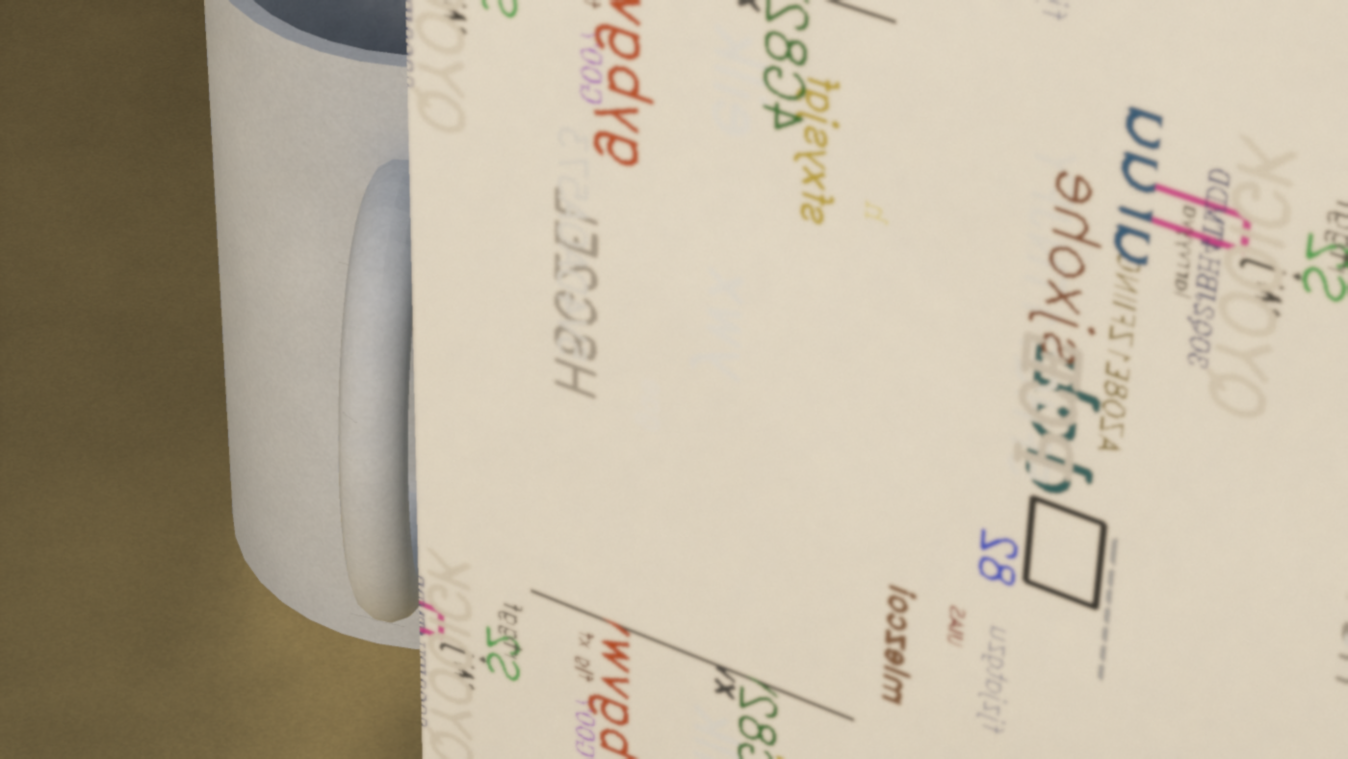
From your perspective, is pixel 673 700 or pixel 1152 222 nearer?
pixel 1152 222

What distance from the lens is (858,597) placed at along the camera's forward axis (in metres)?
0.433

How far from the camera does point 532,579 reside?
0.456 m

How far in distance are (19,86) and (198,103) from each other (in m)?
0.034

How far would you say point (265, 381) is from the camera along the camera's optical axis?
2.261ft

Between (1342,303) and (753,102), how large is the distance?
0.190 ft

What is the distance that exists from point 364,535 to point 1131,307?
0.266 meters

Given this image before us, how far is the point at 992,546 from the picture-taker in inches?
16.53

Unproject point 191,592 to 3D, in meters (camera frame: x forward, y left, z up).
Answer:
(0.717, 0.078, -0.034)

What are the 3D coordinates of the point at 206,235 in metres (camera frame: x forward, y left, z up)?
(0.792, 0.083, 0.026)

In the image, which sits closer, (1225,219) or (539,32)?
(1225,219)

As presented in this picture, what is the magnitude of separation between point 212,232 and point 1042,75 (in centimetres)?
42.2

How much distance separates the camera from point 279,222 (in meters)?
0.665

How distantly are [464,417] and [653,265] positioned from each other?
0.035 meters

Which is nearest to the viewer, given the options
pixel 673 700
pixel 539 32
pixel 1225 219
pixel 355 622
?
pixel 1225 219

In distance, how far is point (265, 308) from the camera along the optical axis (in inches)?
26.74

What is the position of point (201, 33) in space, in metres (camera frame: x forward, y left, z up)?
(0.841, 0.089, 0.065)

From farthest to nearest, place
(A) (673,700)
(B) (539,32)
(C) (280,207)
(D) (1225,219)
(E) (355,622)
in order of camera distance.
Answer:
(E) (355,622) > (C) (280,207) > (A) (673,700) > (B) (539,32) > (D) (1225,219)

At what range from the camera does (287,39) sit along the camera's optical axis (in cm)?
64.3

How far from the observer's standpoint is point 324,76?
64.3cm

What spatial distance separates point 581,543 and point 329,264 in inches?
8.71

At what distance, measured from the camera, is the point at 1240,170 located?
1.248 feet

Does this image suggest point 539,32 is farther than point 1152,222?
Yes
